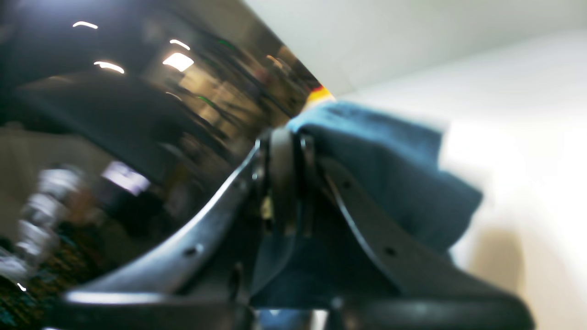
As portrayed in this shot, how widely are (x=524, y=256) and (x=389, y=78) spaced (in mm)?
470

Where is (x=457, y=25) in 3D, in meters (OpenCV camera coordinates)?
(0.296, -0.253, 0.452)

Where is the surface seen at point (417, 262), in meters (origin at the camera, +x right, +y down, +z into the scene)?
(0.027, 0.022, 0.055)

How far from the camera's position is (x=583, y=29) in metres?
0.36

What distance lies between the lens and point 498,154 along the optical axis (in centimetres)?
35.2

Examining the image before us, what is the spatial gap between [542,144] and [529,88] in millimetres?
108

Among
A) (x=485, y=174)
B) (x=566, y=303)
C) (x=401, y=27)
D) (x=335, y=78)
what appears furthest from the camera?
(x=335, y=78)

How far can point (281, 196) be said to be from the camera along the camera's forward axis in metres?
0.10

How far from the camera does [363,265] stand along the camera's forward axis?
2.42 inches

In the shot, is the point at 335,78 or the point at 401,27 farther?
the point at 335,78

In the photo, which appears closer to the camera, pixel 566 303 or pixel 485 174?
pixel 566 303

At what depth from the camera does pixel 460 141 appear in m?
0.41

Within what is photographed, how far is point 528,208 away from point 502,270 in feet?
0.27

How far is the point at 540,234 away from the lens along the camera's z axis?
0.896 ft

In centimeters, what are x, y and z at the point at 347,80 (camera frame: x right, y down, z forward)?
(14.5, -23.1, 68.2)

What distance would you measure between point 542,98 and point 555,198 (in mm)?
156

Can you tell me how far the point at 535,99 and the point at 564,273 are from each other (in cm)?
24.2

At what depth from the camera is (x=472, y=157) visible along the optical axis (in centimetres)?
37.8

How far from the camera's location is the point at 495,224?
310 mm

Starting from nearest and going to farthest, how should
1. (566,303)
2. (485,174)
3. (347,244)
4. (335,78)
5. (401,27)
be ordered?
1. (347,244)
2. (566,303)
3. (485,174)
4. (401,27)
5. (335,78)

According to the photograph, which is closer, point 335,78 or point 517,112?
point 517,112

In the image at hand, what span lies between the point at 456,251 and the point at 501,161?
14.1 cm

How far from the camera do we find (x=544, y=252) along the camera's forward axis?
26.3 centimetres
